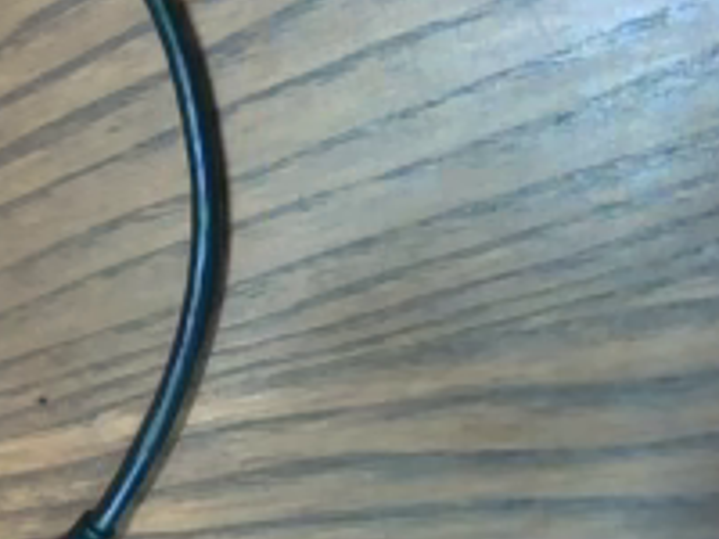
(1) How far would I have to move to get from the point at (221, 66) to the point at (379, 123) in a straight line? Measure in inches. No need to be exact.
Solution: 1 inch
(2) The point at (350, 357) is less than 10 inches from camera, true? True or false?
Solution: True
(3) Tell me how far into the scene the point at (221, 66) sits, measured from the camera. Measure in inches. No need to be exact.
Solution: 8 inches
